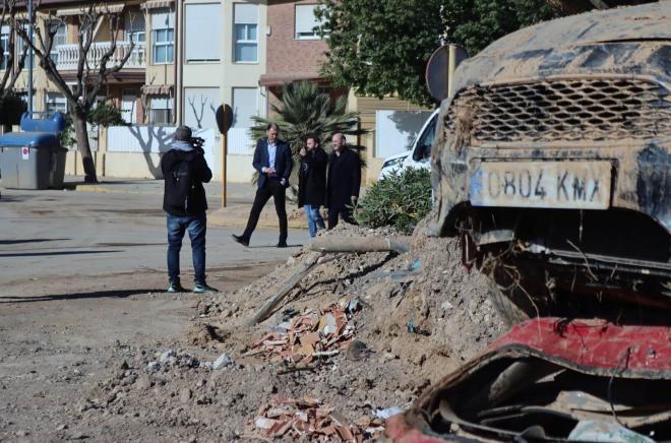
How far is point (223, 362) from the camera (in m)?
7.414
